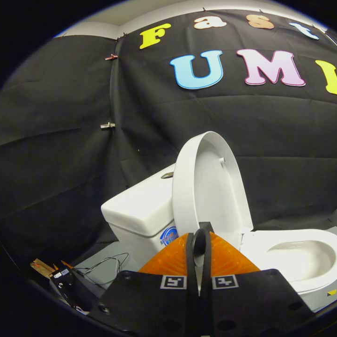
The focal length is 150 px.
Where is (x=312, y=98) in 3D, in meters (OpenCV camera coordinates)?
(0.692, -0.443, 0.436)

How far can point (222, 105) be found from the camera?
666mm

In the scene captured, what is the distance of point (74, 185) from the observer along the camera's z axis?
0.824 metres

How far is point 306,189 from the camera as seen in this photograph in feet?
1.911

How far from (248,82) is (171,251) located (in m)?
0.834

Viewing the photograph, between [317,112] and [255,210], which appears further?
[255,210]

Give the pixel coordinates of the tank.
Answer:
(140,213)

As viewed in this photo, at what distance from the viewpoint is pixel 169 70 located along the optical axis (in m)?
0.732

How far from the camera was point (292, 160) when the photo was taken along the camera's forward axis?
58.5 cm

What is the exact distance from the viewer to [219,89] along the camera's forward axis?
650 mm

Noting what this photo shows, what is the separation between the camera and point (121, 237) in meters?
0.219

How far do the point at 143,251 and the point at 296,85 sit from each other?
0.961 meters

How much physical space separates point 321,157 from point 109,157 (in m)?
1.266

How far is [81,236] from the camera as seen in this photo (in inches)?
33.88

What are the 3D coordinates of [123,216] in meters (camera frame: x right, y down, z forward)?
(-0.062, 0.071, 0.189)

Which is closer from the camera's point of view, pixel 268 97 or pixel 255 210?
pixel 268 97

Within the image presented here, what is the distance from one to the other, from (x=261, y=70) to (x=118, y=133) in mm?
947

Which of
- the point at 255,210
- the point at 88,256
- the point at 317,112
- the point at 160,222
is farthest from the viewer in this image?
the point at 88,256
